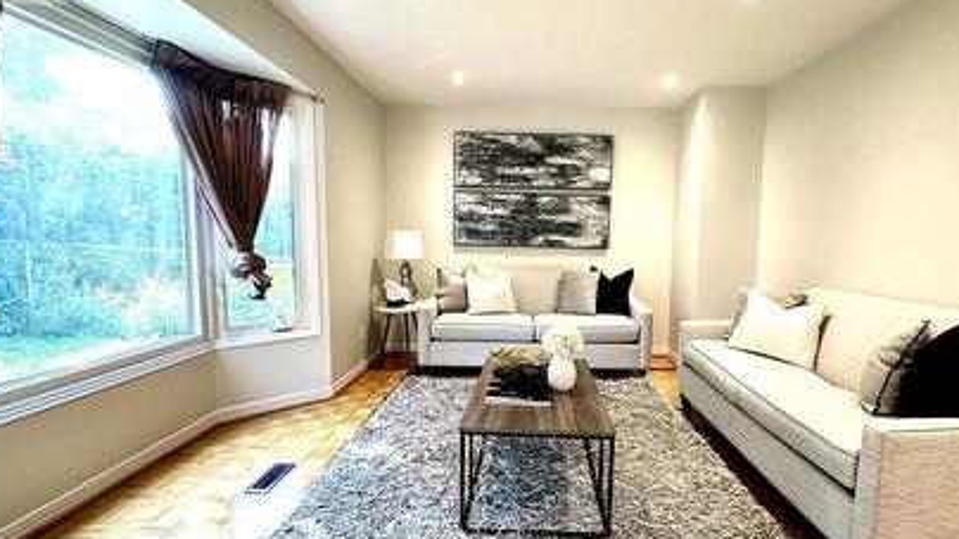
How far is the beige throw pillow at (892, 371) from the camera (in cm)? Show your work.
Edges: (922, 321), (874, 416)
Physical size ≈ 44.5 cm
Apparent size = √((922 − 874)² + (416 − 321)²) = 106 px
Focal length ≈ 470 px
Depth = focal length × physical size / apparent size = 470 × 44.5 / 106 = 197.3 cm
